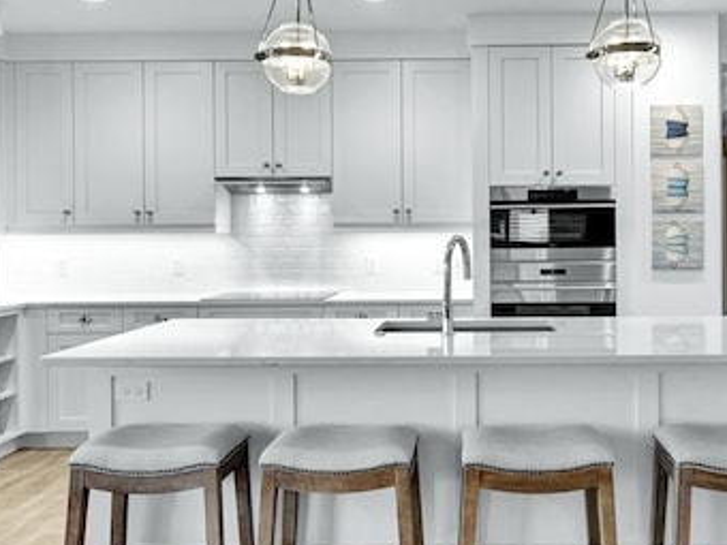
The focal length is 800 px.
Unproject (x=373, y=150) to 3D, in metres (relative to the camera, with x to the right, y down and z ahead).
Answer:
(0.07, -0.80, 5.27)

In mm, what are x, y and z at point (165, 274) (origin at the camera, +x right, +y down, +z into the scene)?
(-1371, 9, 5884)

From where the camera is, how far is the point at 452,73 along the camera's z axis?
5166 mm

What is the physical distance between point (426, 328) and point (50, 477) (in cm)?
257

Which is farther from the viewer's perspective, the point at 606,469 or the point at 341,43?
the point at 341,43

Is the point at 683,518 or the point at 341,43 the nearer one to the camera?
the point at 683,518

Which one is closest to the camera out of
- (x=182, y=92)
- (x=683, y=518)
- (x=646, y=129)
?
(x=683, y=518)

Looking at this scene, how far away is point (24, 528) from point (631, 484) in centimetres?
269

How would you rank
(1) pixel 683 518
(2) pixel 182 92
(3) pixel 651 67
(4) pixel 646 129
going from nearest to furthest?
(1) pixel 683 518 → (3) pixel 651 67 → (4) pixel 646 129 → (2) pixel 182 92

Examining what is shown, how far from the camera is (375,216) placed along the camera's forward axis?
17.4ft

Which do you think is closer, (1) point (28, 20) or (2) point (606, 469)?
(2) point (606, 469)

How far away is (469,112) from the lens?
203 inches

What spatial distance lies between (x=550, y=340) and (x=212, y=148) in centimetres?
330

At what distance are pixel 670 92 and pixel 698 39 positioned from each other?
36cm

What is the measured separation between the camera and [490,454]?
233 centimetres

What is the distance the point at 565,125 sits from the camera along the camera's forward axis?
4631 mm

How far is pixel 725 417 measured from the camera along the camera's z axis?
2628 mm

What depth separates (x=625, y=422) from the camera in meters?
2.67

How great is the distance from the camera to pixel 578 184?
15.2 ft

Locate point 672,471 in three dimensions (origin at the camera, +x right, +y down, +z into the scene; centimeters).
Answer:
(95, 61, 238)

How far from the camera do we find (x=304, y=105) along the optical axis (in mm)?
5313

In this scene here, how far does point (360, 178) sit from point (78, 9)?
1916 mm

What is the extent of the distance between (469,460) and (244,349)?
0.82 meters
